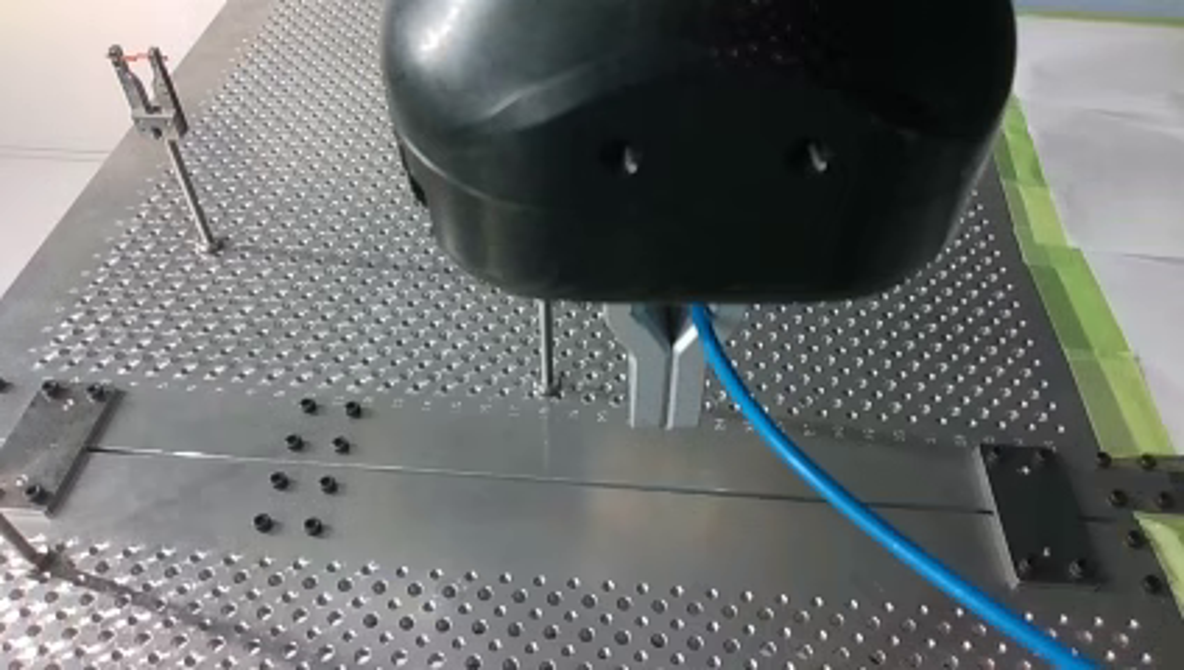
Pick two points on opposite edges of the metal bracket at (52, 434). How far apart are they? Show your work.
Actual size ≈ 9.2 cm
Endpoints: (12, 509), (79, 386)
Size in the image = sqrt((79 - 12)^2 + (509 - 386)^2) = 140 px
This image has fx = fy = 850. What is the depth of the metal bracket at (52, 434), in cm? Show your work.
Distance = focal length * actual size / size in the image = 850 * 9.2 / 140 = 55.9 cm
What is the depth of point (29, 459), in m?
0.536
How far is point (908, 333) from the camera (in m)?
0.634
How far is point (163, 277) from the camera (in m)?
0.652
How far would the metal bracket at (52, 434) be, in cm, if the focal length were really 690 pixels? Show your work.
Distance = focal length * actual size / size in the image = 690 * 9.2 / 140 = 45.3 cm
